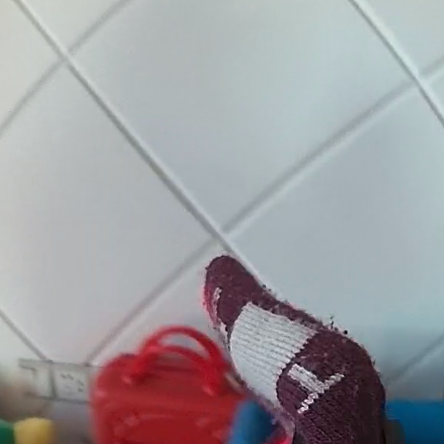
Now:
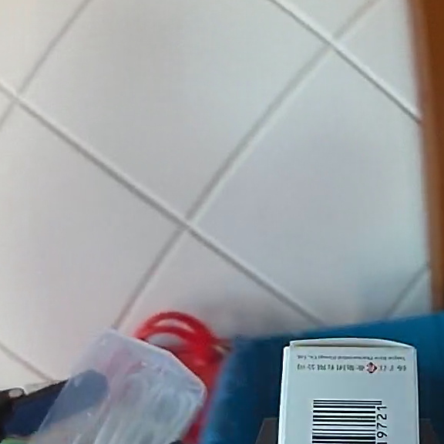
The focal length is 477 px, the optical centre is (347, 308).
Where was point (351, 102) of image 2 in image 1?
[422, 148]
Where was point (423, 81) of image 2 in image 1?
out of view
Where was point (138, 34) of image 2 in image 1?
[212, 18]
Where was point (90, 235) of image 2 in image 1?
[116, 224]
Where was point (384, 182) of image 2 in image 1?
[435, 238]
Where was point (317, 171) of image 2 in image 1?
[370, 212]
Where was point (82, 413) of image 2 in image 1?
moved
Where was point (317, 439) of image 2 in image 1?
moved
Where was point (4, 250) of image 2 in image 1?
[21, 217]
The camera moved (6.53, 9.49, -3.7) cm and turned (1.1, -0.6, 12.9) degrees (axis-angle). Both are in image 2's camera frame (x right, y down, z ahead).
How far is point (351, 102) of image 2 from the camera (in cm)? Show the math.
In image 1: (422, 148)
Lens distortion: too large to triangulate
Depth by eye ≈ 80.8 cm
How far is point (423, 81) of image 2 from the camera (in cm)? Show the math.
In image 1: out of view, so can't triangulate
Depth by eye ≈ 73.2 cm
